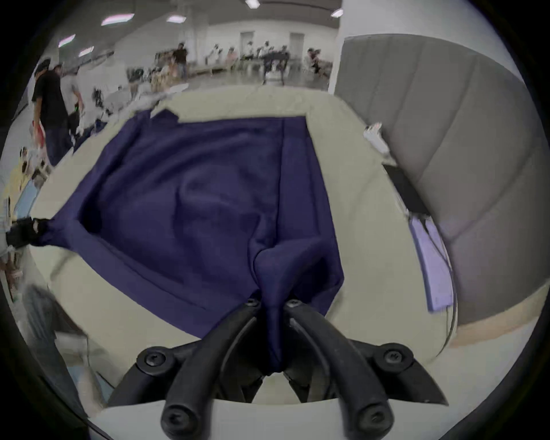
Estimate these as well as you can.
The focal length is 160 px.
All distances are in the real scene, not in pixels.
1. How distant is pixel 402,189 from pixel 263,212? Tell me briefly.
~28.4 centimeters
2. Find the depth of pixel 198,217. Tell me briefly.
Looks like 18.1 centimeters.
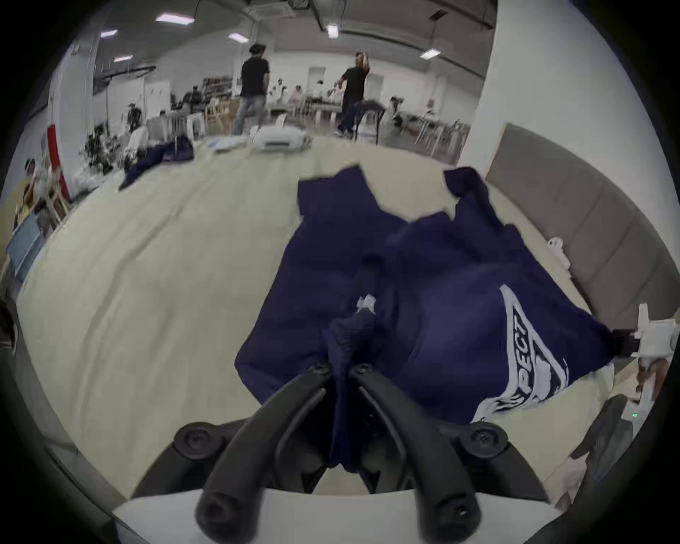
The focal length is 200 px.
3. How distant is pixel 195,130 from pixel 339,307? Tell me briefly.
~489.9 centimeters
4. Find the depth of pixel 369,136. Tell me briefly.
Looks like 251.1 centimeters.
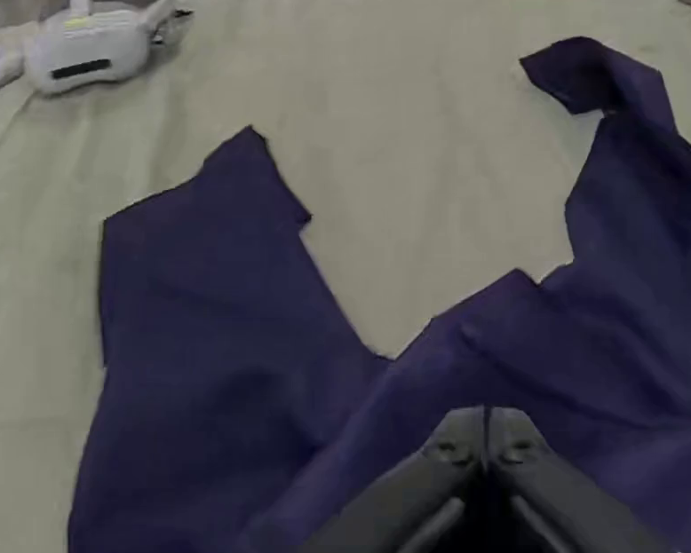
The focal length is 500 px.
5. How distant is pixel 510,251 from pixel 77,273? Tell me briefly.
~30.9 centimeters
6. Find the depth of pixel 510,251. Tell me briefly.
Looks like 33.1 centimeters.
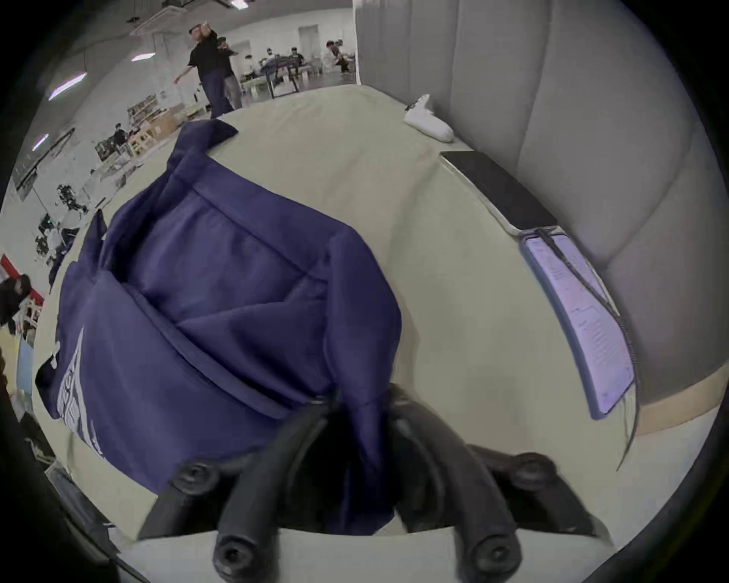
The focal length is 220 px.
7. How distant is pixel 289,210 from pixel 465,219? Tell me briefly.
~14.7 centimeters
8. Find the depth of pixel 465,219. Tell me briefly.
Looks like 16.7 centimeters.
